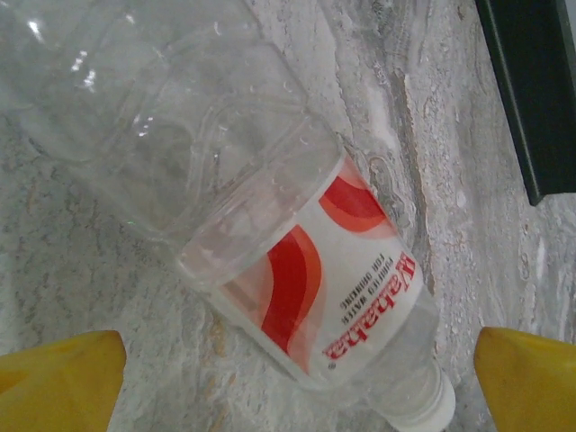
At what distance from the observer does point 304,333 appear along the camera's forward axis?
9.0 cm

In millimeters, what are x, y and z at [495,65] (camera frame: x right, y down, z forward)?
(141, -105, 243)

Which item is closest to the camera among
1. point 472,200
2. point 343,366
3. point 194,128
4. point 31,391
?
point 31,391

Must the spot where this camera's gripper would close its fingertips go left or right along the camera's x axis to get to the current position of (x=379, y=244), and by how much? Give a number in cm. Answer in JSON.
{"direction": "right", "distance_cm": 2.3}

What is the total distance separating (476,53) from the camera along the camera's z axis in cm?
23.5

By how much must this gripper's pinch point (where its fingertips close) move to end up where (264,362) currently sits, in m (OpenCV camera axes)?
(-0.013, 0.027, 0.058)

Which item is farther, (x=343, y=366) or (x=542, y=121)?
(x=542, y=121)

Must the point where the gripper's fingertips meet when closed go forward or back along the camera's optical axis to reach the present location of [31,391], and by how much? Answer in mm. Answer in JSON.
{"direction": "back", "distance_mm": 29}

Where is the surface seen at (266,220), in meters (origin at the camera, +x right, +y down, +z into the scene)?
(-0.006, 0.001, 0.082)

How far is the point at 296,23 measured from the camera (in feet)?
0.53

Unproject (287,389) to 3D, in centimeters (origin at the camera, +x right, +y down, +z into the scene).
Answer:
(-0.2, 7.7, 15.6)

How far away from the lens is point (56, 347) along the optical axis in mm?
80

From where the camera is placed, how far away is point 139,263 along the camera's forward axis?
0.410 ft

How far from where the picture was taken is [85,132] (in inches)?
4.44

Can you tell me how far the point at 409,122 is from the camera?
19.9cm

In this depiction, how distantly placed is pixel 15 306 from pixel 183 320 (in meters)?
0.05

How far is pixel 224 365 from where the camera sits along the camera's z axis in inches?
5.56

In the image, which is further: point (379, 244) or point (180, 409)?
point (180, 409)

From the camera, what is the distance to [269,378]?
0.15 m

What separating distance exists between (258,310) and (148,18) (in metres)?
0.11

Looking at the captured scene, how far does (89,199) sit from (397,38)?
17.5cm

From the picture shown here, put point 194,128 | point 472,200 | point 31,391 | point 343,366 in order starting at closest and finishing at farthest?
1. point 31,391
2. point 343,366
3. point 194,128
4. point 472,200

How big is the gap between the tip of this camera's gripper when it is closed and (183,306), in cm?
5.8

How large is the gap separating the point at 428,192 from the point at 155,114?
0.16 m

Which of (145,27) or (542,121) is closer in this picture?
(145,27)

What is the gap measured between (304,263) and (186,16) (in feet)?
0.35
